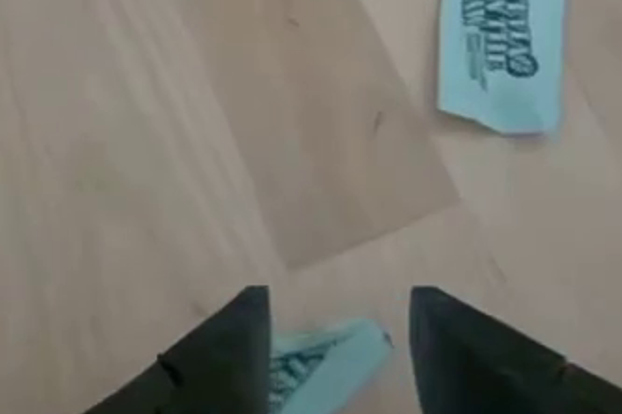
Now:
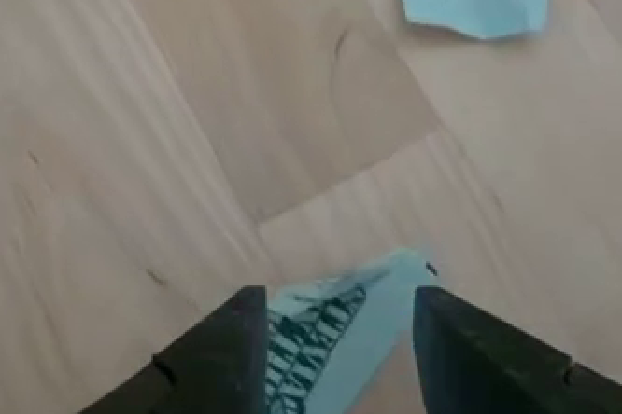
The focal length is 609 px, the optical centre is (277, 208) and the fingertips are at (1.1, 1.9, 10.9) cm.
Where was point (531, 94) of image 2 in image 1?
[539, 185]
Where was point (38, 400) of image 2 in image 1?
[74, 401]
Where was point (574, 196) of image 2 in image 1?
[566, 278]
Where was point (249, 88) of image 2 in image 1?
[296, 148]
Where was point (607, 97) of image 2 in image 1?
[603, 196]
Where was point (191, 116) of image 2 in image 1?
[243, 167]
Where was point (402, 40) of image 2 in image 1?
[433, 124]
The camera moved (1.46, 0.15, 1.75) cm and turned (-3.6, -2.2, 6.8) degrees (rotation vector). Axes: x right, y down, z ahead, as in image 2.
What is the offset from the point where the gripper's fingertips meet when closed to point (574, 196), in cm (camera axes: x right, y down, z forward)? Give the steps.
Same point in image 1: (566, 278)
Lens distortion: small
Without the rotation = (566, 278) rotated by (3.6, 2.2, -6.8) degrees = (598, 204)
Disparity in x = 598 − 574 = 24 px
Pixels from centre = 598 − 277 = 321 px
Depth = (focal length × move right − pixels from centre × move ahead) / disparity = (609 × 1.46 − 321 × 1.75) / 24 = (889.14 − 561.75) / 24 = 327.39 / 24 = 13.6 cm
Right of the camera = (x − centre x) × depth / focal length = (574 − 277) × 13.6 / 609 = 6.6 cm
Down from the camera = (y − centre y) × depth / focal length = (196 − 208) × 13.6 / 609 = -0.3 cm
From the fingertips = (right, down, depth) − fingertips = (6.6, -0.3, 13.6) − (1.1, 1.9, 10.9) = (5.5, -2.2, 2.7) cm
Between the fingers? no
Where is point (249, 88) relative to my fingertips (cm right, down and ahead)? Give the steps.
Same point in image 1: (296, 148)
Lens distortion: small
Without the rotation = (296, 148) rotated by (3.6, 2.2, -6.8) degrees = (310, 106)
Disparity in x = 310 − 249 = 61 px
Pixels from centre = 310 − 277 = 33 px
Depth = (focal length × move right − pixels from centre × move ahead) / disparity = (609 × 1.46 − 33 × 1.75) / 61 = (889.14 − 57.75) / 61 = 831.39 / 61 = 13.6 cm
Right of the camera = (x − centre x) × depth / focal length = (249 − 277) × 13.6 / 609 = -0.6 cm
Down from the camera = (y − centre y) × depth / focal length = (88 − 208) × 13.6 / 609 = -2.7 cm
From the fingertips = (right, down, depth) − fingertips = (-0.6, -2.7, 13.6) − (1.1, 1.9, 10.9) = (-1.7, -4.6, 2.7) cm
Between the fingers? no
